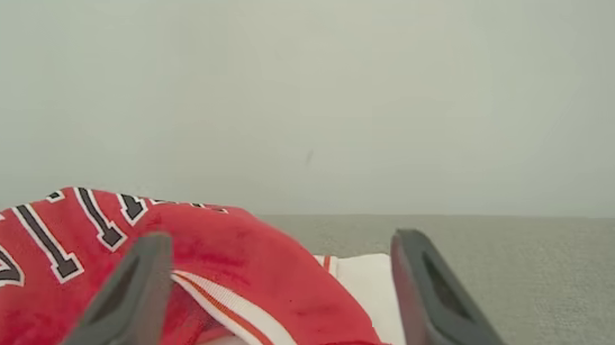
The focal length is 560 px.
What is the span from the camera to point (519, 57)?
1.748ft

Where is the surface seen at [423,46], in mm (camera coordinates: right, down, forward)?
(113, -121, 547)

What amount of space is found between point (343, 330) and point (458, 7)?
1.325 feet

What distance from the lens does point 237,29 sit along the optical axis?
57.3cm

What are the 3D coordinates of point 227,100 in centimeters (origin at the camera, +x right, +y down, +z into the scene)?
(-8.5, -7.7, 59.9)

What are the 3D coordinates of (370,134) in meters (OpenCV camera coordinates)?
(0.068, -0.039, 0.583)

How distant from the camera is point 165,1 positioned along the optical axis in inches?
22.74

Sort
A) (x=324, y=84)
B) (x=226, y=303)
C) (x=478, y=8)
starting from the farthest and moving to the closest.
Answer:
(x=324, y=84) > (x=478, y=8) > (x=226, y=303)

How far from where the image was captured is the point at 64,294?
0.259 m

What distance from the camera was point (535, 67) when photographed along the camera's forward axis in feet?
1.751

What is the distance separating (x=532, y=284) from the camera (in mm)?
332

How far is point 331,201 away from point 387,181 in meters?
0.067

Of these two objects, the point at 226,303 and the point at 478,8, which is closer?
the point at 226,303

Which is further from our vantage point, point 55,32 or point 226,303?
point 55,32

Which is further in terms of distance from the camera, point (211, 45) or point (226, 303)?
point (211, 45)

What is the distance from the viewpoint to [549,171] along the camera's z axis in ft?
1.841

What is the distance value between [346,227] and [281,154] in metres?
0.196

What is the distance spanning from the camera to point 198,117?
0.610m

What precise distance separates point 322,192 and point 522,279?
30.1 cm

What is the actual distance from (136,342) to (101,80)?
0.582m

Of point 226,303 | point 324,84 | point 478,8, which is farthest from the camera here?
point 324,84

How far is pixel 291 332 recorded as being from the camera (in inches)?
8.84

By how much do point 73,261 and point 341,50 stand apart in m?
0.369
